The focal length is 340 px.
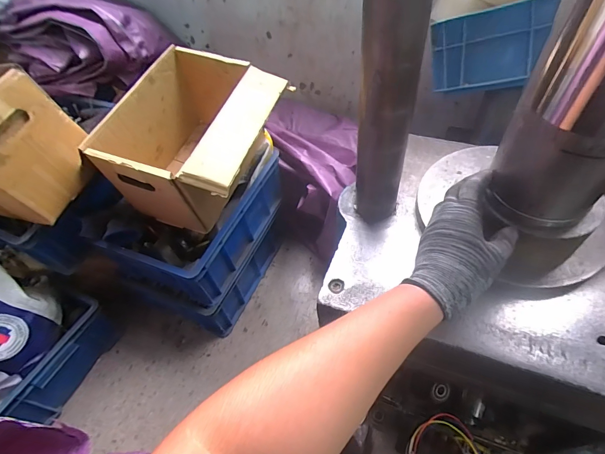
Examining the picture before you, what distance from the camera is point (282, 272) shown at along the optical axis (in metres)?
1.00

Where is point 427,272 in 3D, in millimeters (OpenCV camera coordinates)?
(134, 49, 360)

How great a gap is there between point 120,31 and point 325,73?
536 millimetres

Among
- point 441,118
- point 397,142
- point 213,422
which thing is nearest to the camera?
point 213,422

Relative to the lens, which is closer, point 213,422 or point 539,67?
point 213,422

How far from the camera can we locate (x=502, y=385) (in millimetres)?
650

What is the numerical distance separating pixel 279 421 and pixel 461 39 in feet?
2.11

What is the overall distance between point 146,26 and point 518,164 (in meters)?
1.02

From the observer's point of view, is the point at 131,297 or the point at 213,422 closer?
the point at 213,422

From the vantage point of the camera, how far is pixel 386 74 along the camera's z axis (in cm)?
35.3

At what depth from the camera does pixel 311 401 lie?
27.8 centimetres

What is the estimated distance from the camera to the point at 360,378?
11.87 inches

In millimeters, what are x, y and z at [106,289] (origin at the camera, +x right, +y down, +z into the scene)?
(-583, 188, 1056)

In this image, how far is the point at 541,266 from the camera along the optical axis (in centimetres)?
42.4

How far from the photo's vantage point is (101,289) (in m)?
1.05

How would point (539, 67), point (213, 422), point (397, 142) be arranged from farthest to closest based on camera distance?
point (397, 142), point (539, 67), point (213, 422)

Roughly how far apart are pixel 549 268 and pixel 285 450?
38.8 cm

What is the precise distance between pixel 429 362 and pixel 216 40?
111.2cm

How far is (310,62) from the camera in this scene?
1037mm

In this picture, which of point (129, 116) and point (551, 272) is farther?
point (129, 116)

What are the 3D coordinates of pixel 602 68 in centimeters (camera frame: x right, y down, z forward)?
(24.9, -13.1, 27.6)

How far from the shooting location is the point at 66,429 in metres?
0.48

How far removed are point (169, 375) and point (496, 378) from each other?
29.28 inches
